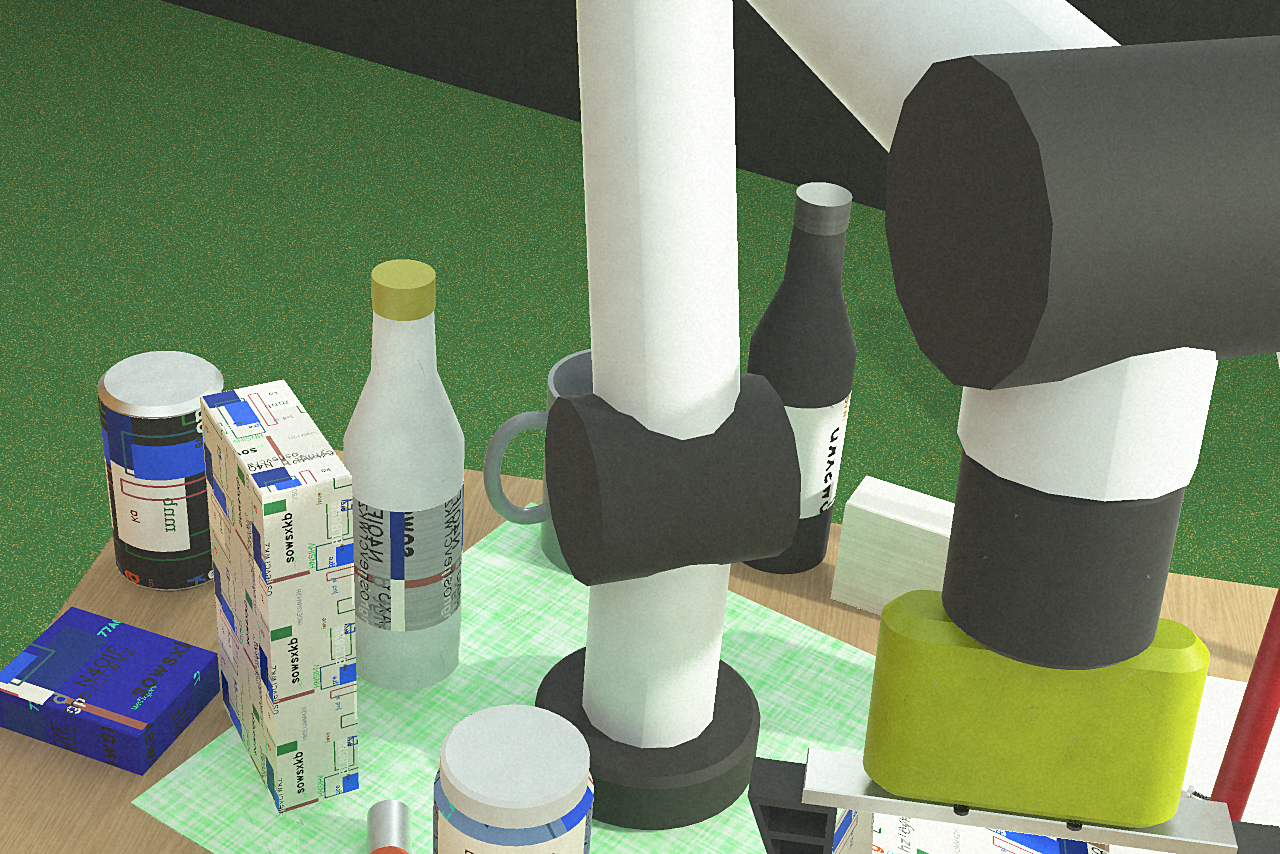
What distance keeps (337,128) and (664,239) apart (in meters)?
3.13

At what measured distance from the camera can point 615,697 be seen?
0.85m

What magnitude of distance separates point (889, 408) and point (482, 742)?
2.28 meters

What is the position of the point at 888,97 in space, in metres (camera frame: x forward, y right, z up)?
(0.512, 0.072, 0.095)

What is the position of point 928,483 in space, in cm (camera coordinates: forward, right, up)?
(277.1, 44.9, -8.8)

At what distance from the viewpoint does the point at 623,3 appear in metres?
0.73

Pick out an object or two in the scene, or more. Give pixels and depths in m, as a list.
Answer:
- can [158,467]: 0.944 m

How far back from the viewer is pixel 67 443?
270.2 centimetres

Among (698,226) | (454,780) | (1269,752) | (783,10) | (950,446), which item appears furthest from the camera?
(950,446)

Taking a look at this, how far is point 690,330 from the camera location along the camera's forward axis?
765 mm

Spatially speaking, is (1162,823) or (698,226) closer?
(1162,823)

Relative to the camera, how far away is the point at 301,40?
4175 mm

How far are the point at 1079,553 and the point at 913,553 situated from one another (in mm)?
509

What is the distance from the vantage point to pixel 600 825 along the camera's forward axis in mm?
863

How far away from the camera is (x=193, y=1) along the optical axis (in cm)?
429.0

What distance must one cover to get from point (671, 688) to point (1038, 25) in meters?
0.44

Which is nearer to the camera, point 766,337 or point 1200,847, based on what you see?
point 1200,847

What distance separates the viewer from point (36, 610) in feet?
7.76
